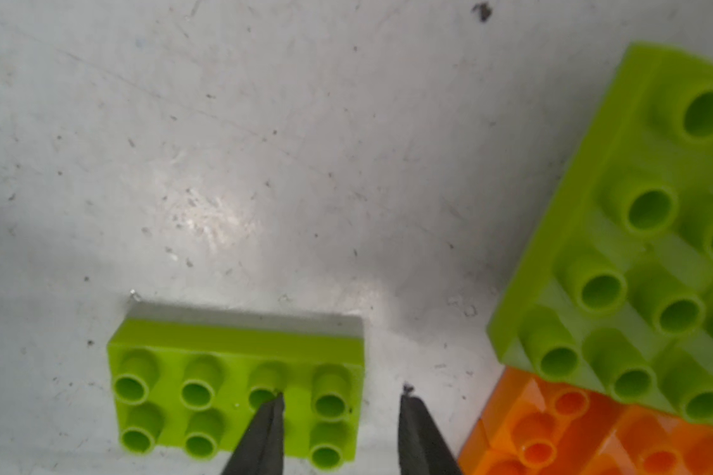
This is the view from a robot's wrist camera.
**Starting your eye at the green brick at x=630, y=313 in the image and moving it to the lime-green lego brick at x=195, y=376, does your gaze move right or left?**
Left.

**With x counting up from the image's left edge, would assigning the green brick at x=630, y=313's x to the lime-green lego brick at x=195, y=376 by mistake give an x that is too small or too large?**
Too large.

